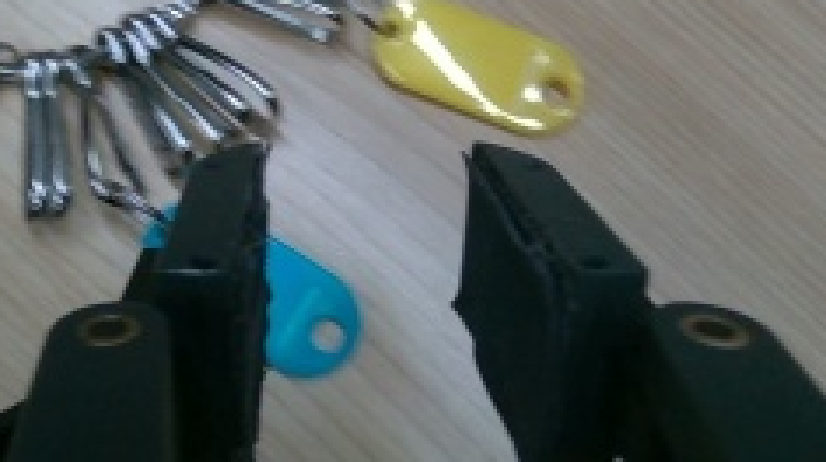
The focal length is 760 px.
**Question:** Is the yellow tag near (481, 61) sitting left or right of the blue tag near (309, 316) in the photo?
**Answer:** right

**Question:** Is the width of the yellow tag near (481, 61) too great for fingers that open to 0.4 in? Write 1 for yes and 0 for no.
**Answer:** 1

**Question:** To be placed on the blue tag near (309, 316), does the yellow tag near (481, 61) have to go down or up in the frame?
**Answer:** down

